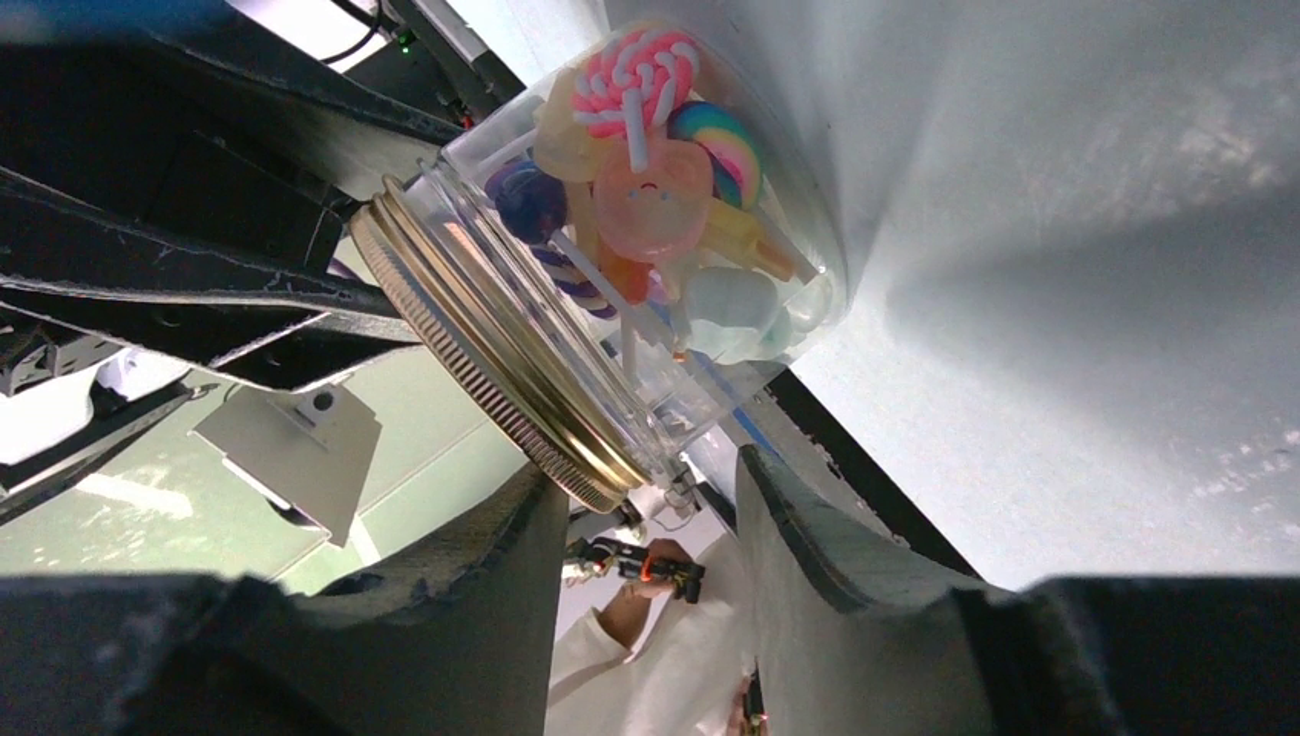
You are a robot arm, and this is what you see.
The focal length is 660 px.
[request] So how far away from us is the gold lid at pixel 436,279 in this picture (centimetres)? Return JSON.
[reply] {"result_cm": 10.5}
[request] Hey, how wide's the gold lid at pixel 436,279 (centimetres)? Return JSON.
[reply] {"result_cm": 1.5}
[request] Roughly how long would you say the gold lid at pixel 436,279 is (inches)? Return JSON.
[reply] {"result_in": 2.7}
